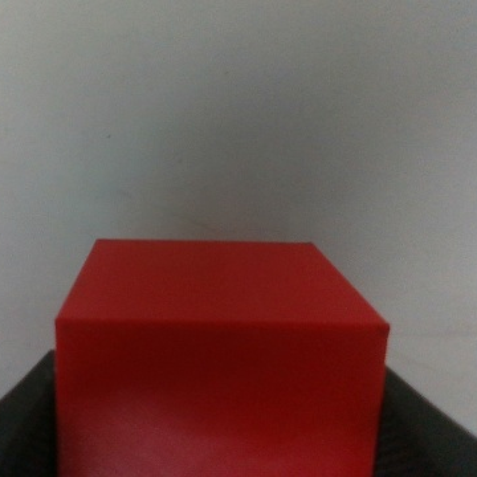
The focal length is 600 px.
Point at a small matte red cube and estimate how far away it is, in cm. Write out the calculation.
Pixel: (216, 358)
Endpoints: (56, 358), (384, 358)
Apparent size = 384 - 56 = 328 px
Physical size ≈ 5.1 cm
Distance from the camera = focal length × physical size / apparent size = 600 × 5.1 / 328 = 9.3 cm
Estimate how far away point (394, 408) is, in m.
0.095
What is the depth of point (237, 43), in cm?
15.5
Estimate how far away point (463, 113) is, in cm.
15.7
